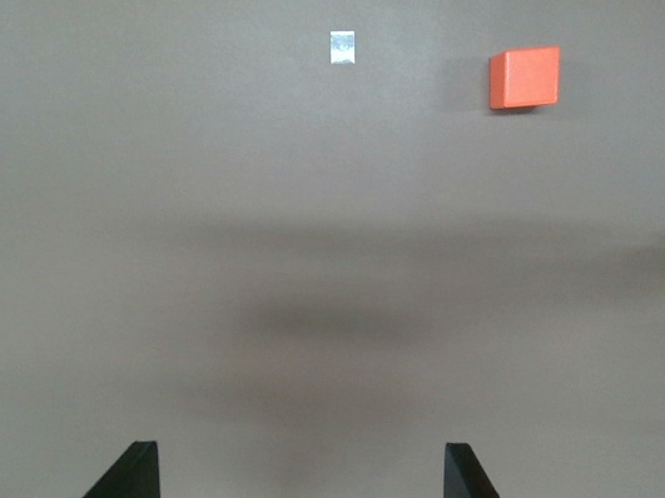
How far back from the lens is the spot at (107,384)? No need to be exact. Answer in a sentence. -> The camera is 0.59 meters from the spot at (107,384).
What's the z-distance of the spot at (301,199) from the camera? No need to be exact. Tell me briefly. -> Depth: 0.53 meters.
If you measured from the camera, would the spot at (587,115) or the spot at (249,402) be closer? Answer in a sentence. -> The spot at (587,115) is closer.
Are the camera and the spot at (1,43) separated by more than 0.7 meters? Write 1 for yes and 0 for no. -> 0
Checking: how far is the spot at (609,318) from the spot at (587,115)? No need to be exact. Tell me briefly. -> 0.23 meters
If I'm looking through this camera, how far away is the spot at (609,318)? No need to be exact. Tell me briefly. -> Depth: 0.55 meters.
